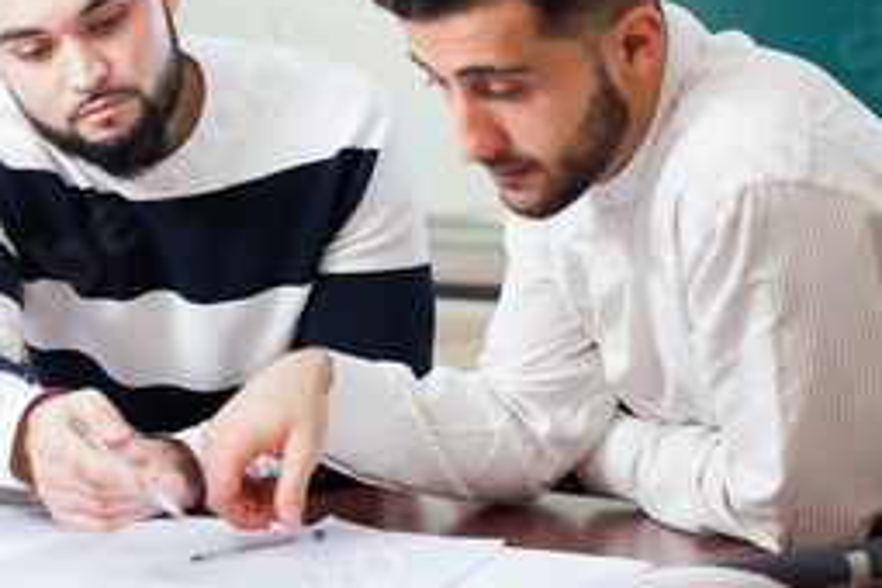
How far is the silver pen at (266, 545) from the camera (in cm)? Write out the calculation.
Edge pixels: (190, 557), (326, 530)
True size across the view ~ 9.9 cm
Apparent size = sqrt((326 - 190)**2 + (557 - 530)**2) = 139 px
Focal length ~ 1950 px
Distance = focal length * true size / apparent size = 1950 * 9.9 / 139 = 138.9 cm
